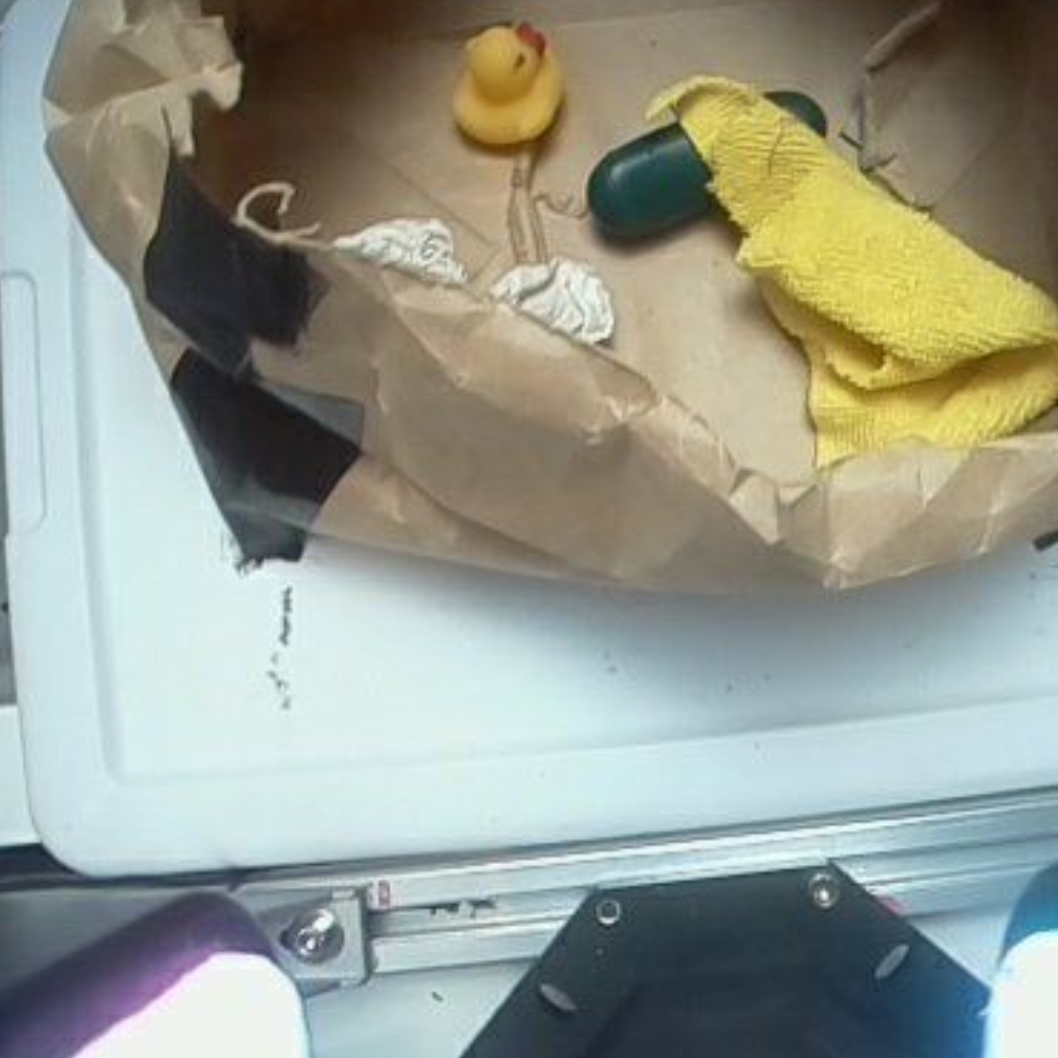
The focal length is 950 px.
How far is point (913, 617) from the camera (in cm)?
28.4
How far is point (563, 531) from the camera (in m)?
0.197
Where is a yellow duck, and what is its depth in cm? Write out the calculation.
Location: (508, 93)
Opposite edges: (508, 27), (508, 144)
Apparent span = 144 - 27 = 117 px
Actual span ≈ 3.1 cm
Depth = focal length × actual span / apparent span = 950 × 3.1 / 117 = 25.2 cm
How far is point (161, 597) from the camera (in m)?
0.291
